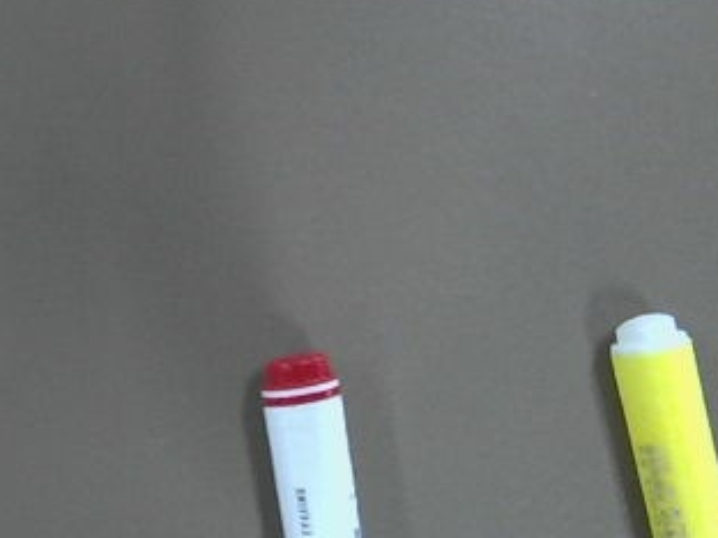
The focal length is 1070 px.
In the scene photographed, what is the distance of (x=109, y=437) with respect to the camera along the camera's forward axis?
216mm

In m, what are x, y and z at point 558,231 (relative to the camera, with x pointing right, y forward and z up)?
(0.042, 0.233, 0.008)

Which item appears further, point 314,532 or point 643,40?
point 643,40

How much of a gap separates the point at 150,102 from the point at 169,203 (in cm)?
2.1

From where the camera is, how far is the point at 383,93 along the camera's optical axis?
22.6 cm

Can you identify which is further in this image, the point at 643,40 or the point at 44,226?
the point at 643,40

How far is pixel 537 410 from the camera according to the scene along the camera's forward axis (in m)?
0.232

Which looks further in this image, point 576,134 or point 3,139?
point 576,134

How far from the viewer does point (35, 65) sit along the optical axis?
21.3 cm

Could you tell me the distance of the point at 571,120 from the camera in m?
0.233

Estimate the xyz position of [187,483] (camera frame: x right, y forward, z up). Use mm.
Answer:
(-36, 219, -45)

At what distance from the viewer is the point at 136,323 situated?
0.712 ft

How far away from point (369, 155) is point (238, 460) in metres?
0.070

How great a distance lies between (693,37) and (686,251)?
0.150 feet

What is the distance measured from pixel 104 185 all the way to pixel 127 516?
0.225 feet

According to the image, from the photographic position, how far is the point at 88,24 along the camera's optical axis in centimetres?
21.5

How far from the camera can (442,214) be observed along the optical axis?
0.750ft

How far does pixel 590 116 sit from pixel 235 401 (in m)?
0.096

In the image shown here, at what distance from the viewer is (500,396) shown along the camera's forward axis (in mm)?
231

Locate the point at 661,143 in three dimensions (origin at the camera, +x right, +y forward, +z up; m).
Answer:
(0.064, 0.237, 0.027)
